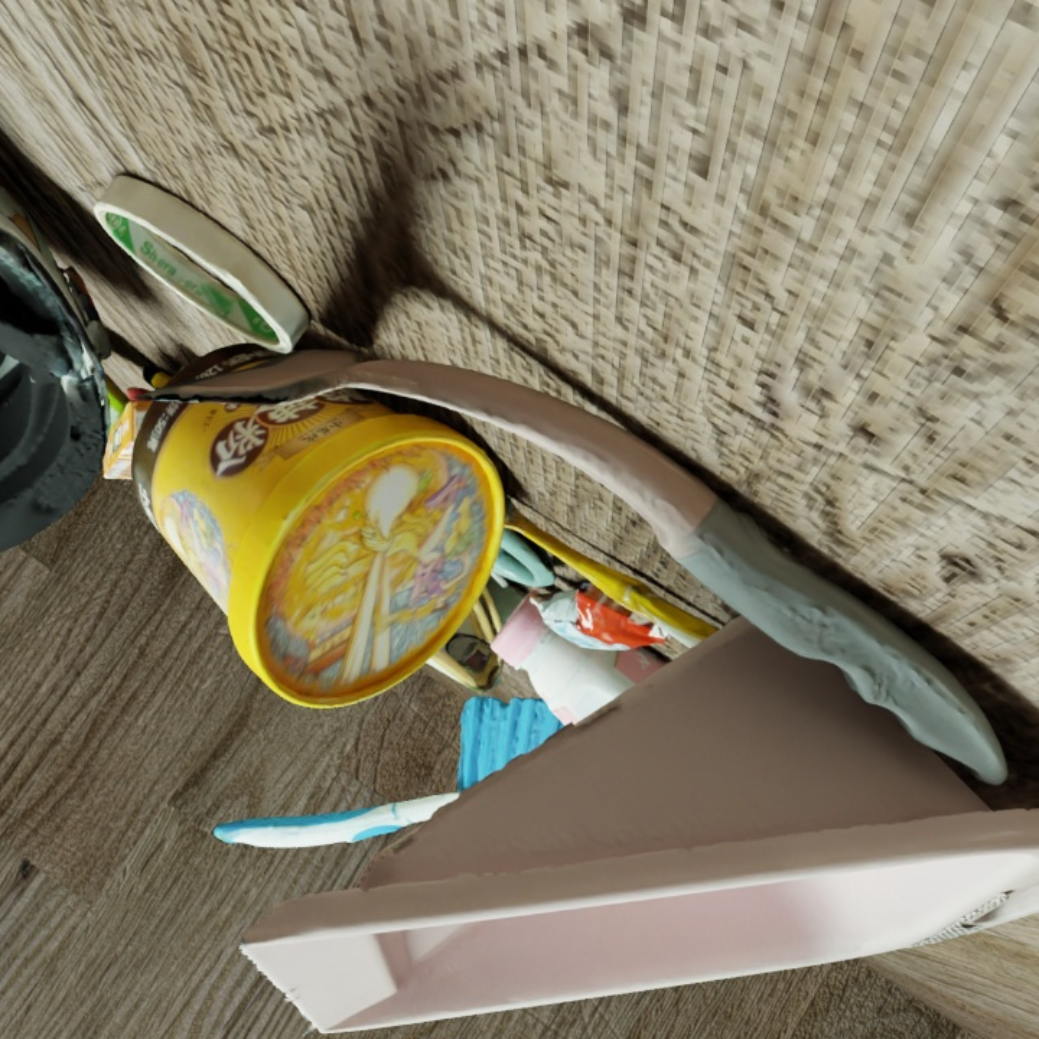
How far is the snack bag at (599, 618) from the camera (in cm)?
61.7
